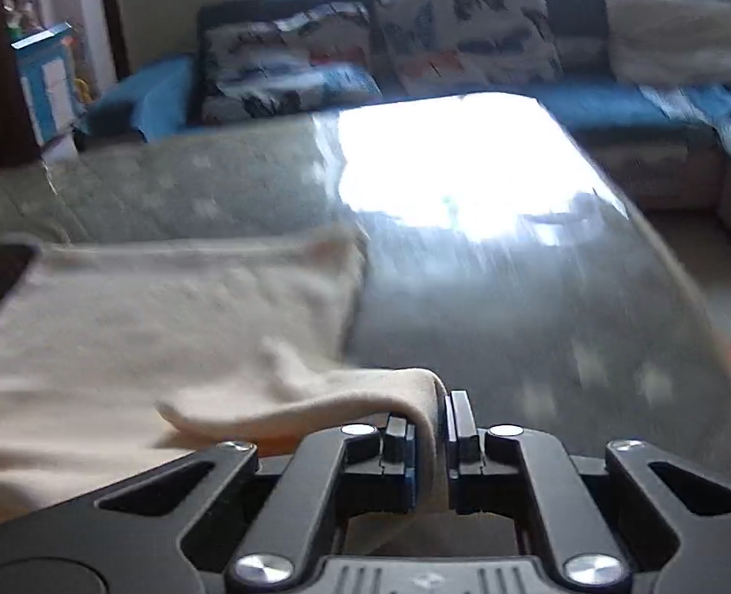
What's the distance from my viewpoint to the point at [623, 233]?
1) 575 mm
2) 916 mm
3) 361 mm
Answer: 3
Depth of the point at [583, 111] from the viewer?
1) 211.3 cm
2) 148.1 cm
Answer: 2
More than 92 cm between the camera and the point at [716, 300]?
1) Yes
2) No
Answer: 1
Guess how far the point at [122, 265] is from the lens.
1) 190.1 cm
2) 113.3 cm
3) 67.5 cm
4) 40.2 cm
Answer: 4
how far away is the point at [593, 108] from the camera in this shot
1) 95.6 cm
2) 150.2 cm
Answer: 2
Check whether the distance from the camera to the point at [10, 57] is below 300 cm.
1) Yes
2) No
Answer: 1
